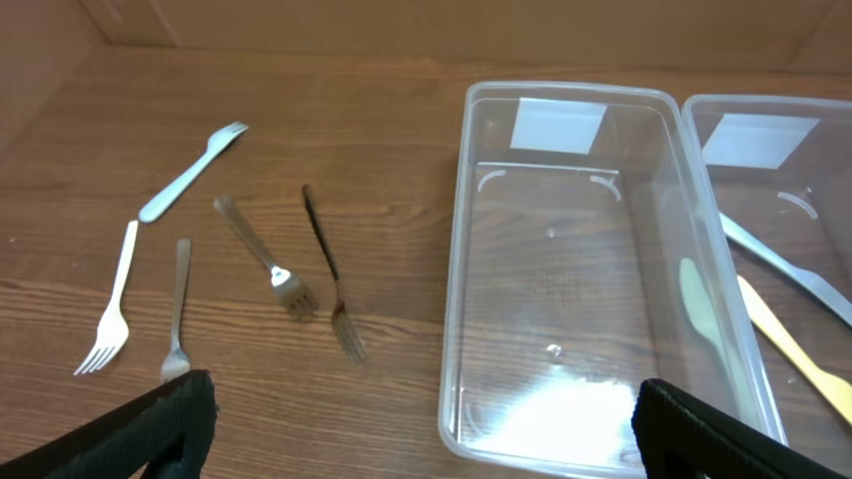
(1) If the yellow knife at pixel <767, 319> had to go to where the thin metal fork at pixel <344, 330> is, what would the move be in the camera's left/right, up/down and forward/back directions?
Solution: left 36 cm, down 1 cm and forward 1 cm
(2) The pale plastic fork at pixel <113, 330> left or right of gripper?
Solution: left
